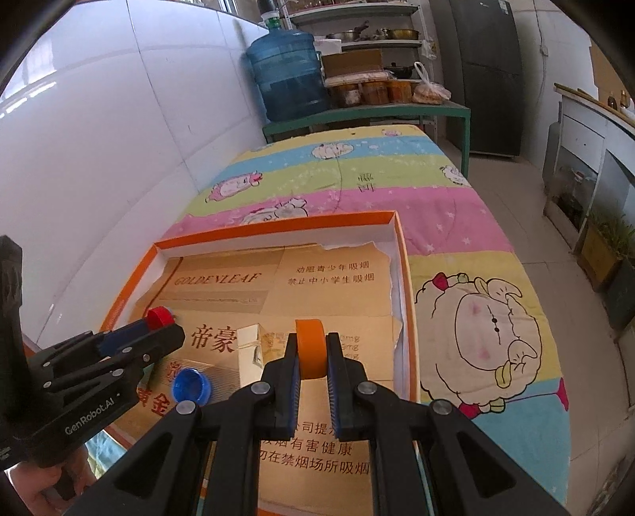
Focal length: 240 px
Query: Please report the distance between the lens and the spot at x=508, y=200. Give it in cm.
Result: ~102.0 cm
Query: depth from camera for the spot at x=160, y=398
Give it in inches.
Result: ~6.1 in
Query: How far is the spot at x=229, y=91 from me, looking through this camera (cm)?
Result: ~56.6 cm
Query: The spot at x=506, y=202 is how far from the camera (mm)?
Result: ~1014 mm
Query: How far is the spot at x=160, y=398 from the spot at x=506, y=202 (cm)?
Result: ~157.9 cm
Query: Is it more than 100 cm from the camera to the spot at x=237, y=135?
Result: no
